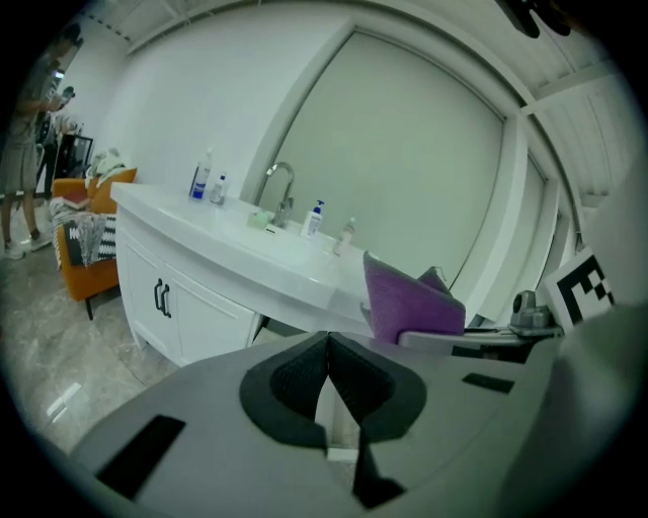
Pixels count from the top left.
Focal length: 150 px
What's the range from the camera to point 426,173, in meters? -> About 0.801 meters
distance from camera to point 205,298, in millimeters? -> About 307 millimeters
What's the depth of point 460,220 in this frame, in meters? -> About 0.870 meters
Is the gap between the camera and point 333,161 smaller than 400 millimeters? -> No
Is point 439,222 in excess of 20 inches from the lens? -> Yes
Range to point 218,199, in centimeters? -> About 60.9 centimeters
